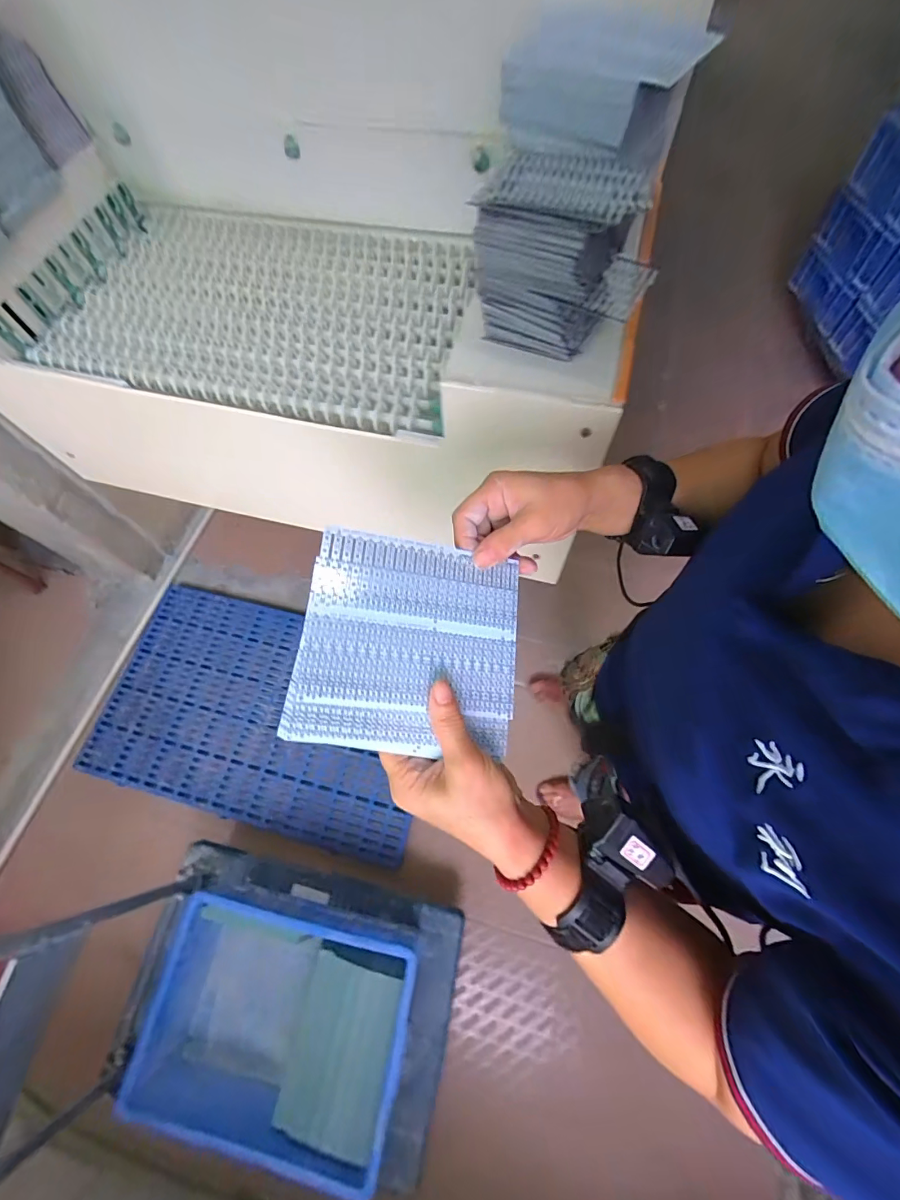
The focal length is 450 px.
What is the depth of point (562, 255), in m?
0.39
